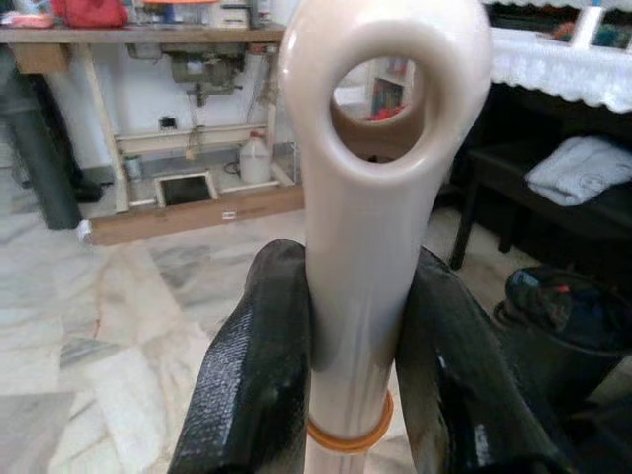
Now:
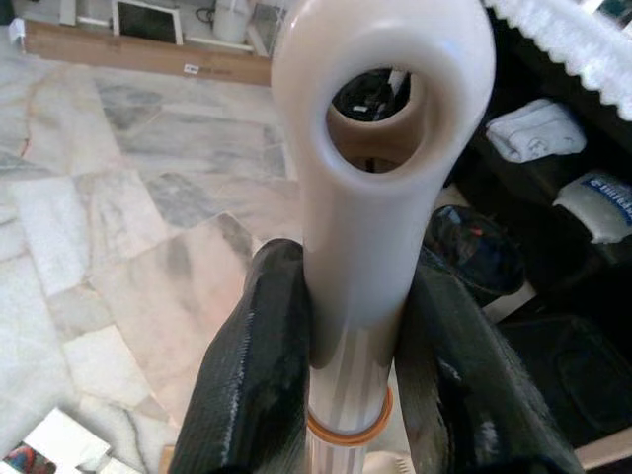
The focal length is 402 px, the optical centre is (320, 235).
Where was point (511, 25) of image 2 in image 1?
[511, 84]
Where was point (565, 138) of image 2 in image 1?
[618, 166]
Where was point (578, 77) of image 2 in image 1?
[603, 106]
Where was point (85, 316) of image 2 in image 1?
out of view
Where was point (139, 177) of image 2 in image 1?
[201, 328]
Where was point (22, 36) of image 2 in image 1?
[87, 233]
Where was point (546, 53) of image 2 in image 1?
[558, 97]
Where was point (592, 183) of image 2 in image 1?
out of view
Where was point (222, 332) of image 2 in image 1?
on the gripper
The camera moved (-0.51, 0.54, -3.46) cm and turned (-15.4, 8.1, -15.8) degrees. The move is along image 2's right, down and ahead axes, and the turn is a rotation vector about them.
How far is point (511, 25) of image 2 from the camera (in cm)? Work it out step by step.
Match in image 1: (511, 84)
Lens distortion: small
Without the rotation = (511, 84) rotated by (15.4, -8.1, 15.8) degrees = (515, 18)
Shift in y = 18 - 25 = -7 px, too small to triangulate
Estimated depth ≈ 111.5 cm
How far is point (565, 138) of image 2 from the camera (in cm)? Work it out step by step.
Match in image 1: (618, 166)
Lens distortion: small
Without the rotation = (618, 166) rotated by (15.4, -8.1, 15.8) degrees = (573, 137)
Shift in x = 573 - 565 = 8 px, too small to triangulate
Estimated depth ≈ 104.1 cm
